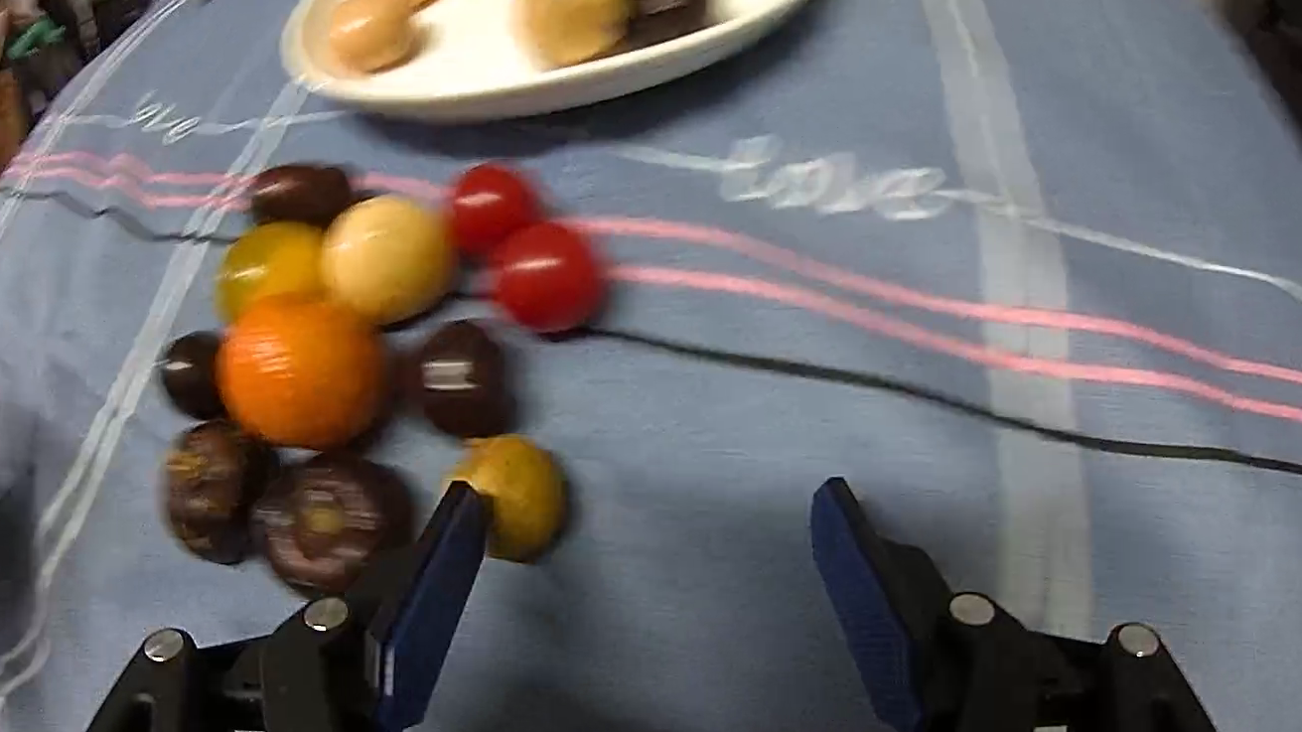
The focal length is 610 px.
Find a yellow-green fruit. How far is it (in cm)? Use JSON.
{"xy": [521, 482], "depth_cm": 12.9}
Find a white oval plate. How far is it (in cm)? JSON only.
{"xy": [472, 69], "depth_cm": 22.9}
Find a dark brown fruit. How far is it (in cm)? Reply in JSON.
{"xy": [340, 509], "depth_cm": 12.8}
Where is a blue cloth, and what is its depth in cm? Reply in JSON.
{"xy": [1001, 177], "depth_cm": 17.5}
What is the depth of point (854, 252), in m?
0.169
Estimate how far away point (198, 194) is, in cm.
22.2
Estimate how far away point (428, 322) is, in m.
0.173
